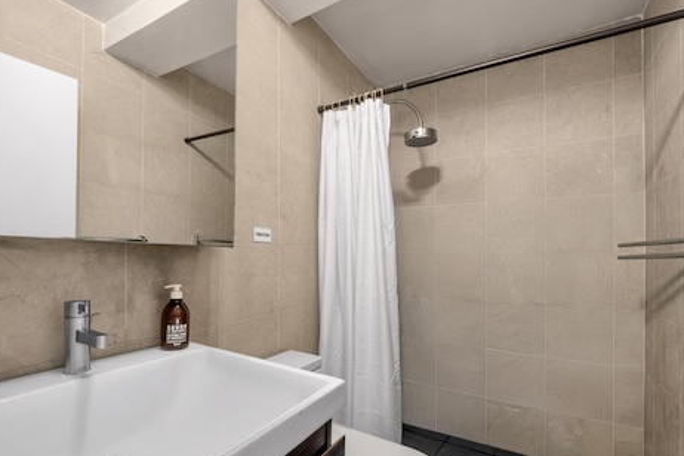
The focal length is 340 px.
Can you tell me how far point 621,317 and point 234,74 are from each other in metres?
1.90

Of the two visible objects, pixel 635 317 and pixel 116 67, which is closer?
pixel 116 67

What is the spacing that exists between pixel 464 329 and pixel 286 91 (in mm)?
1480

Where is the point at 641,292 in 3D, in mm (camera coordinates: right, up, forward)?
(1331, -299, 1520)

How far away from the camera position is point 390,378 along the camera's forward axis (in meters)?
1.43

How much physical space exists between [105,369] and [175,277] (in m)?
0.32

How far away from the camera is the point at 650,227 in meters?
1.49

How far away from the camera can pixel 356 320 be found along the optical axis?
4.89 ft

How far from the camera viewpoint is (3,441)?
20.0 inches

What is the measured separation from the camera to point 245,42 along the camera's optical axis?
1242 mm

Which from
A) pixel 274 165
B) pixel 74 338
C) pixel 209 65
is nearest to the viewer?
pixel 74 338

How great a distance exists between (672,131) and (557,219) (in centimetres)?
52

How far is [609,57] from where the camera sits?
5.54ft

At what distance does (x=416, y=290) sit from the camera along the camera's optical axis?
6.47 ft

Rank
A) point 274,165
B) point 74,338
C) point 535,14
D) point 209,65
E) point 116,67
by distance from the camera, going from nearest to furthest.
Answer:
1. point 74,338
2. point 116,67
3. point 209,65
4. point 274,165
5. point 535,14

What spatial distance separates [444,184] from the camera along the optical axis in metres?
1.96

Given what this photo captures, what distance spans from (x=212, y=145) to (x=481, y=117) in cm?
146

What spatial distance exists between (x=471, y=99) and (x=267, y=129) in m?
1.21

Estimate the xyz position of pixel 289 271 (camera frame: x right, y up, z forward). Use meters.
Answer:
(-0.22, -0.19, 1.41)

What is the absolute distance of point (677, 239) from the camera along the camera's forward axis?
1.17 meters

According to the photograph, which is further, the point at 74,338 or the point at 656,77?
the point at 656,77

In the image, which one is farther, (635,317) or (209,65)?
(635,317)

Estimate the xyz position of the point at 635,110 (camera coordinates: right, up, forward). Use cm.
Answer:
(131, 51, 161)
